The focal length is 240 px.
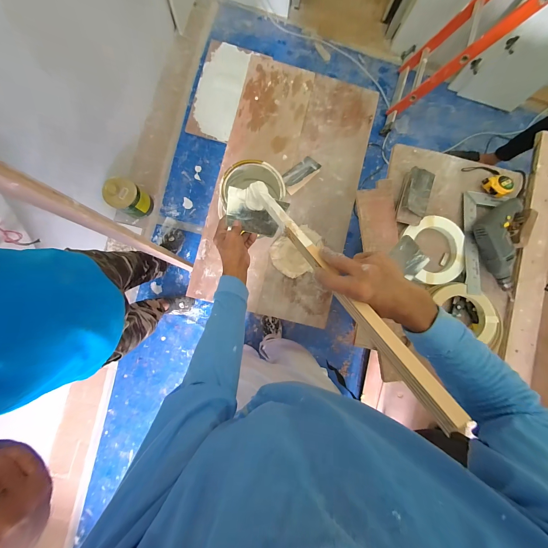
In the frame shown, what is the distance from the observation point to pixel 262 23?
62.88 inches

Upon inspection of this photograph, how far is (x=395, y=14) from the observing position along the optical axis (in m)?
1.536

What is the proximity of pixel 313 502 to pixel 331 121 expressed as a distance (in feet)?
3.286

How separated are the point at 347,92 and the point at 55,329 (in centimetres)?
109.1

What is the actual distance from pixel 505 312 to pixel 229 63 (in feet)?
6.274

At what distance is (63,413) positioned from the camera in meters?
1.336

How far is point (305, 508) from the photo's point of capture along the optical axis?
198mm

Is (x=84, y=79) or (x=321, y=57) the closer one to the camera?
(x=84, y=79)

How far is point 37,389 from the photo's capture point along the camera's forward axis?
1.519ft

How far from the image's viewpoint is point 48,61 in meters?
0.925

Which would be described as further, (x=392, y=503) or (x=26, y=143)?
(x=26, y=143)

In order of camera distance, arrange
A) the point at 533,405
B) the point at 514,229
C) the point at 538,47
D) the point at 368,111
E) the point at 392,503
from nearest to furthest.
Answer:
the point at 392,503
the point at 533,405
the point at 514,229
the point at 368,111
the point at 538,47

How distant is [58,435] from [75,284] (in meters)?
1.393

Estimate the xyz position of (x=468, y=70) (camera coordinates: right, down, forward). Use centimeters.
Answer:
(122.3, -127.6, 151.7)

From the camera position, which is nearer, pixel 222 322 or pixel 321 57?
pixel 222 322

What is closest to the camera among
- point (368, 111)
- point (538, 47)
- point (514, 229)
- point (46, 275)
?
point (46, 275)

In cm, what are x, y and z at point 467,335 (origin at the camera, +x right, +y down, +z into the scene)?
(25.3, 8.1, 31.6)

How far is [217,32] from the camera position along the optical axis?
1.575 meters

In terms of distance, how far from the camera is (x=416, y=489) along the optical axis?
0.215 meters

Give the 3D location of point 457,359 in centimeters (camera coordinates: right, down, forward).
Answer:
(23.7, 11.0, 31.2)

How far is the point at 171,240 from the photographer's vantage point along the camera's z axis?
1.385 meters

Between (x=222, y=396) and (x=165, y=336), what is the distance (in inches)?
46.19

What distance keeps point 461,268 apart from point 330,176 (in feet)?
1.599
